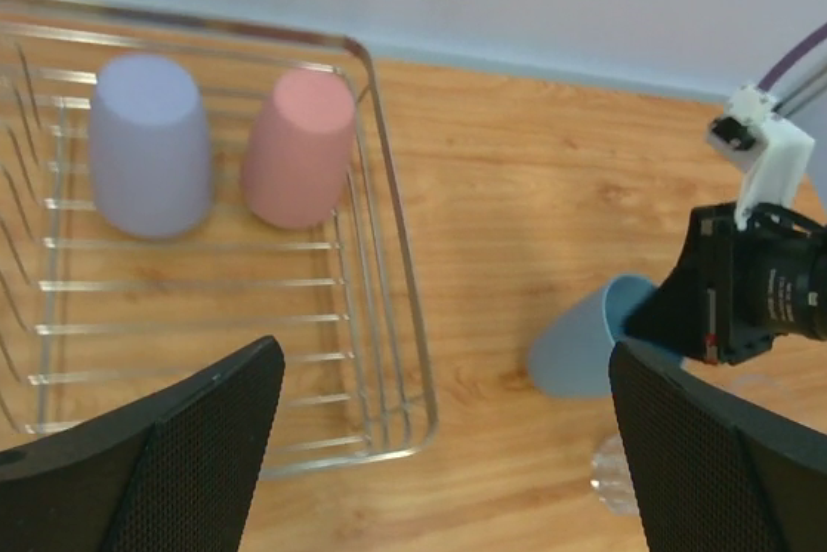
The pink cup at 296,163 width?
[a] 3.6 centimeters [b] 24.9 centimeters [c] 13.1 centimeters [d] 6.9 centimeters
[d] 6.9 centimeters
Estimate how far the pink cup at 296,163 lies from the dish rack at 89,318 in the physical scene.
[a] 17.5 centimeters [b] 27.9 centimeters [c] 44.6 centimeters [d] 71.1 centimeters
[a] 17.5 centimeters
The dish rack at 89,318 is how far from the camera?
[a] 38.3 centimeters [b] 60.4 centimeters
[a] 38.3 centimeters
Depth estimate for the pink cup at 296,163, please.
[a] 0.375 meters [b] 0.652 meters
[a] 0.375 meters
